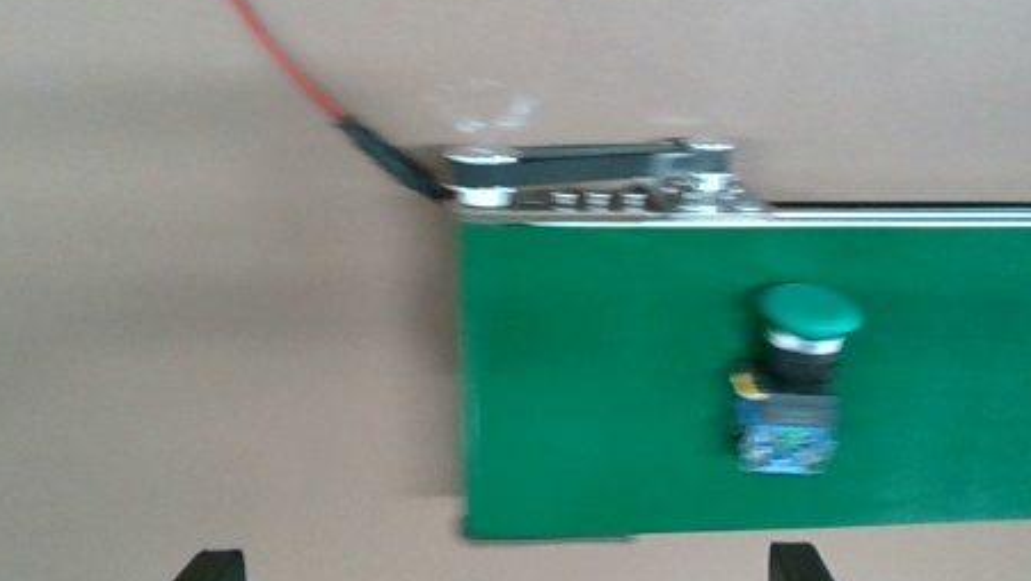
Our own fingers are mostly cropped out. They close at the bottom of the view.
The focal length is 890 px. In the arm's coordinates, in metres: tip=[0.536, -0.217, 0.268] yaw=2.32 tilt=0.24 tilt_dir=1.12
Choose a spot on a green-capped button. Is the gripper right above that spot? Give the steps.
Green-capped button: pixel (808, 312)
Spot straight below the gripper: (498, 230)
Error right in the image ≈ 0.130 m
Error up in the image ≈ -0.041 m
Image right, in the arm's axes = (cos(yaw), sin(yaw)) = (cos(2.32), sin(2.32)) = (-0.681, 0.732)
Image up, in the arm's axes = (-sin(yaw), cos(yaw)) = (-0.732, -0.681)
Move = error right × image right + error up × image up = 0.130 × (-0.681, 0.732) + (-0.041) × (-0.732, -0.681) = (-0.059, 0.123) m
New position = tip + move = (0.536, -0.217) + (-0.059, 0.123) = (0.477, -0.094) m
Length of the move = √((-0.059)² + 0.123²) = 0.136 m
Lined up (within 0.02 m)? 0.136 ≥ 0.02, so no
